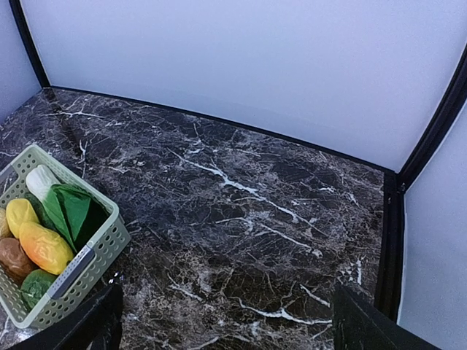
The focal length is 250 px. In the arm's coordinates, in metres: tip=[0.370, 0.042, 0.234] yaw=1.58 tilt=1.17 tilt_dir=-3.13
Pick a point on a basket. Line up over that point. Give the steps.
Basket: at (90, 264)
Where the gripper would land: (227, 338)
Error right in the picture ≈ -0.171 m
Error up in the picture ≈ 0.069 m
Picture right, in the arm's axes = (cos(yaw), sin(yaw)) = (cos(1.58), sin(1.58)) = (-0.009, 1.000)
Picture up, in the arm's axes = (-sin(yaw), cos(yaw)) = (-1.000, -0.009)
Move = error right * picture right + error up * picture up = -0.171 * (-0.009, 1.000) + 0.069 * (-1.000, -0.009) = (-0.067, -0.172) m
New position = tip + move = (0.370, 0.042) + (-0.067, -0.172) = (0.303, -0.130) m
Length of the move = sqrt((-0.067)^2 + (-0.172)^2) = 0.185 m
Lined up before moving (within 0.02 m)? 0.185 >= 0.02, so no
